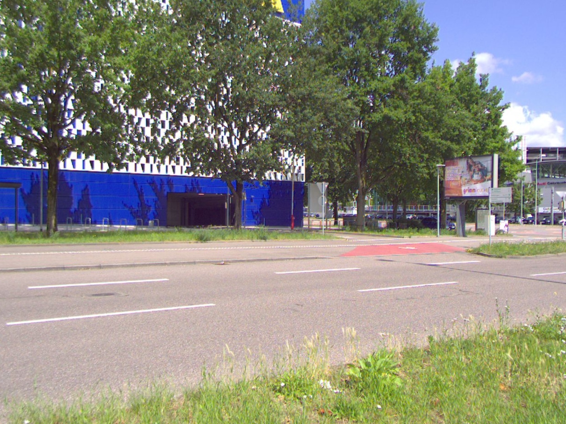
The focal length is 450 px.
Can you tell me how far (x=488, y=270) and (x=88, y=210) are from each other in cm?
3096

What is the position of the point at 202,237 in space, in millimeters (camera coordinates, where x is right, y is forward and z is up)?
(-3892, 21341, -1152)

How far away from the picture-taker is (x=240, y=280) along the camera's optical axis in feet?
32.2

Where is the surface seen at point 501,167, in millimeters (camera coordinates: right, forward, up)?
(18780, 40423, 3660)

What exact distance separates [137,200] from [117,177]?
2530 mm

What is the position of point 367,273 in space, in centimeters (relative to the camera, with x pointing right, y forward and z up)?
(208, 1136, -147)

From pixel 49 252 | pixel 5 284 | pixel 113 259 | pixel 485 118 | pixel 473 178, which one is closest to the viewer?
pixel 5 284

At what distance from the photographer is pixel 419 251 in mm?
20210

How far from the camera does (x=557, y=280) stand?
10.6 m

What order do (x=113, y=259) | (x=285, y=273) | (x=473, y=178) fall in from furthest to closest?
(x=473, y=178) > (x=113, y=259) > (x=285, y=273)

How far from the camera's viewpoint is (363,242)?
23.1 meters

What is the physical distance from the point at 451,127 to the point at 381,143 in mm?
5609

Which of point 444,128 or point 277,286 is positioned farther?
point 444,128

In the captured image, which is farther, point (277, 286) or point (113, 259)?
point (113, 259)

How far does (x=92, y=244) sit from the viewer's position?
17.3 metres

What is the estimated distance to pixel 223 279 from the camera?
9.86 meters

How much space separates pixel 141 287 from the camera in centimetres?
850

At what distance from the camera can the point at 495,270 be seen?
12470 mm

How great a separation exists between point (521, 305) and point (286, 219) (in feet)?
134

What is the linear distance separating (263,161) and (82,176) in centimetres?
1836

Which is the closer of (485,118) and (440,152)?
(440,152)

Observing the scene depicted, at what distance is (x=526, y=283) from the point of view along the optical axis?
32.8ft

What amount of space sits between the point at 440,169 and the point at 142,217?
79.6 feet
